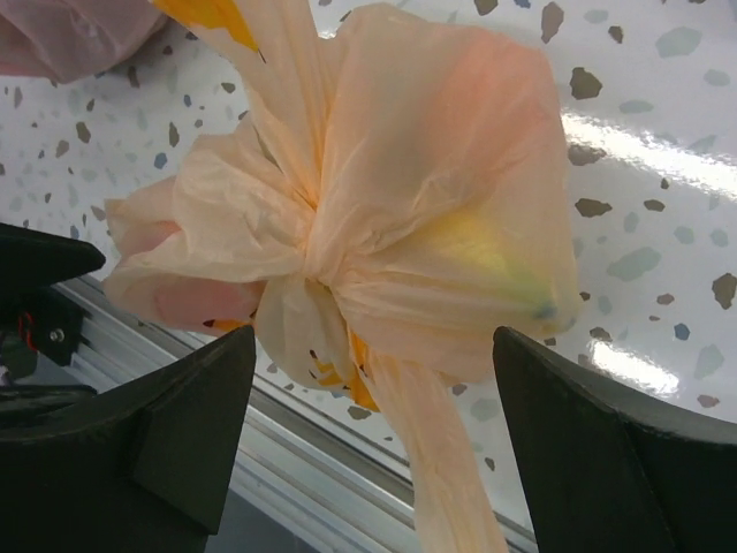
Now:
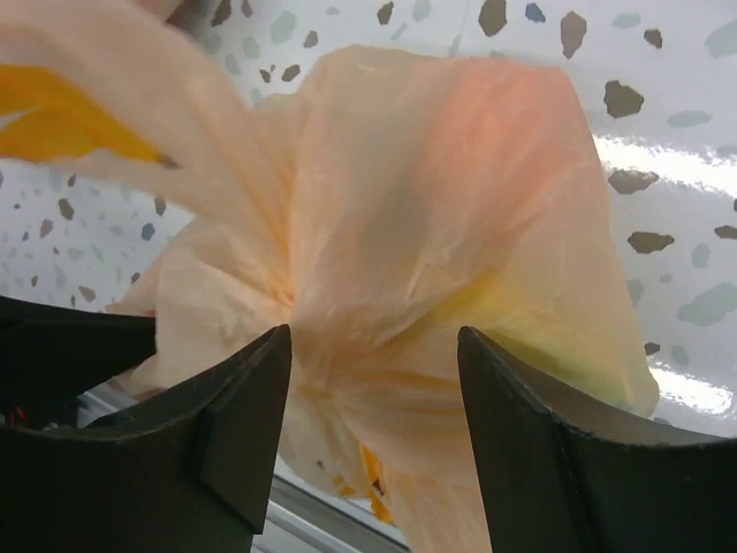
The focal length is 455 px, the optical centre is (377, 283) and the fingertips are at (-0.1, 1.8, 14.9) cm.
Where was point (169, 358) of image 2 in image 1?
[190, 246]
